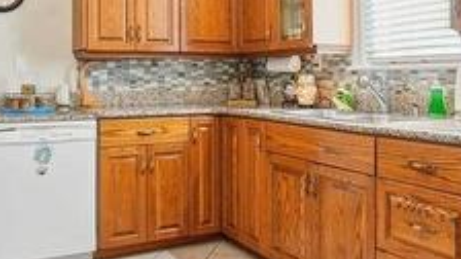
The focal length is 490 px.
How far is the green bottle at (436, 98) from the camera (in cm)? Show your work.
Edge pixels: (438, 83), (437, 117)
Physical span ≈ 17.9 cm
Apparent span = √((438 - 437)² + (117 - 83)²) = 34 px
Distance = focal length × physical span / apparent span = 490 × 17.9 / 34 = 258.0 cm
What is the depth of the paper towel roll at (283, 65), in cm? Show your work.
Edge pixels: (265, 64), (301, 64)
Physical span ≈ 26.0 cm
Apparent span = 301 - 265 = 36 px
Distance = focal length × physical span / apparent span = 490 × 26.0 / 36 = 353.9 cm
